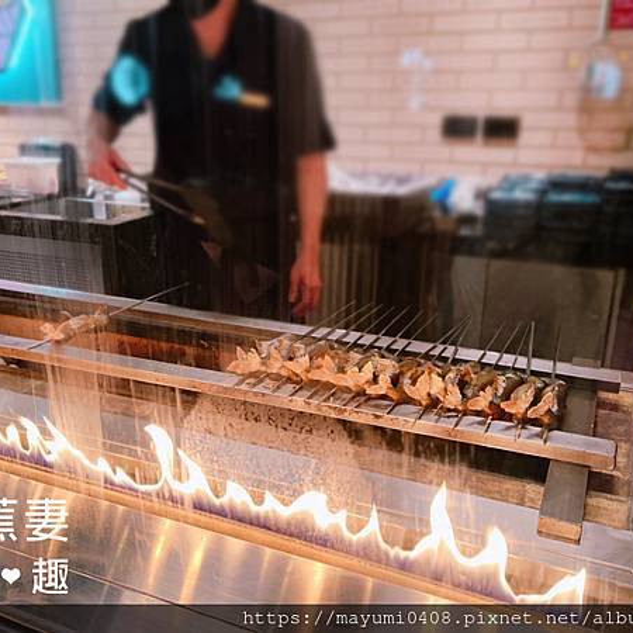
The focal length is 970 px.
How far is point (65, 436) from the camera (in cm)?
174.2
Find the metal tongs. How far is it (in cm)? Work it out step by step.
Location: (192, 199)
Edges: (118, 169), (234, 237)
Size in the image = sqrt((234 - 118)^2 + (237 - 169)^2) = 134 px
Actual size ≈ 26.3 cm
Depth = focal length * actual size / size in the image = 970 * 26.3 / 134 = 190.4 cm
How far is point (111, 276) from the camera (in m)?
1.971
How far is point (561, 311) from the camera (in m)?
2.626
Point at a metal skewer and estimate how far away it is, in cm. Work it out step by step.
Location: (123, 310)
Edges: (27, 349), (187, 282)
Size in the image = sqrt((187 - 27)^2 + (349 - 282)^2) = 173 px
Actual size ≈ 35.7 cm
Depth = focal length * actual size / size in the image = 970 * 35.7 / 173 = 200.2 cm
